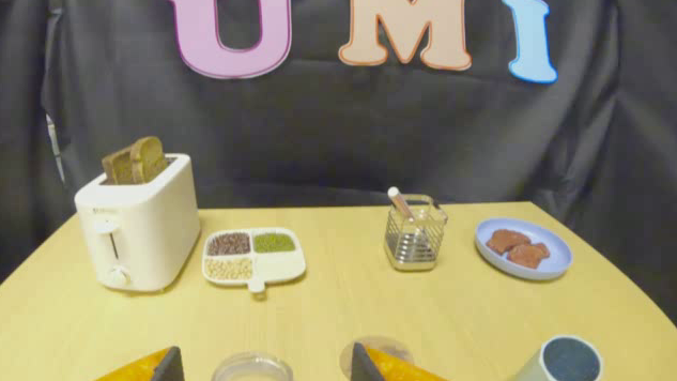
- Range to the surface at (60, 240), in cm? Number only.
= 48.5
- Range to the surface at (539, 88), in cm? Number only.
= 86.9
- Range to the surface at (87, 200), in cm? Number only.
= 34.5
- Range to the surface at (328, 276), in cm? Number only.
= 49.4
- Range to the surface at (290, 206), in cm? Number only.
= 85.5
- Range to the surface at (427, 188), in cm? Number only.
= 91.8
